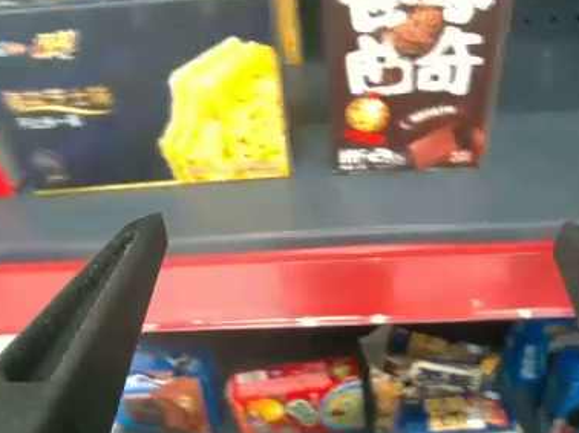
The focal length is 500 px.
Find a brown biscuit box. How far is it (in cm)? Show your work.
Pixel: (414, 34)
Edges: (331, 77), (498, 77)
Size in the image = 498 - 331 = 167 px
True size ≈ 9.0 cm
Depth = focal length × true size / size in the image = 500 × 9.0 / 167 = 26.9 cm
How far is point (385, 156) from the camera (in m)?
0.30
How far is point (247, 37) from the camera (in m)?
0.25
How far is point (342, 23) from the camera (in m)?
0.25
